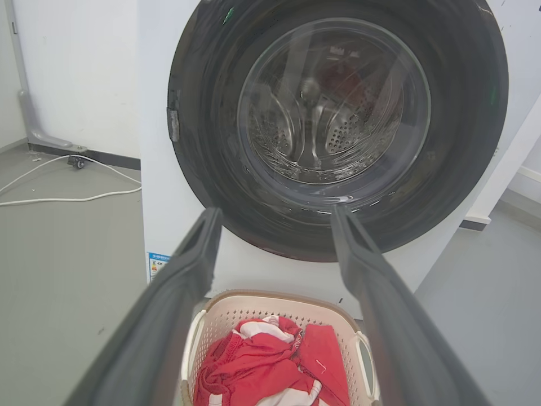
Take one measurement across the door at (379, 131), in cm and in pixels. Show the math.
Physical size ≈ 48.7 cm
Endpoints: (169, 131), (501, 131)
Size in the image = 501 − 169 = 332 px
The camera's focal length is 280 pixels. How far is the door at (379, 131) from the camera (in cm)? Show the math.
Distance = focal length × physical size ÷ size in the image = 280 × 48.7 ÷ 332 = 41.1 cm
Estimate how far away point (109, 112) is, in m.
1.017
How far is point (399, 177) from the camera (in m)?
0.485
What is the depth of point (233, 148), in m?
0.460
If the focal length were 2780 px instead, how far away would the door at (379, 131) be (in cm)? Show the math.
Distance = focal length × physical size ÷ size in the image = 2780 × 48.7 ÷ 332 = 407.8 cm
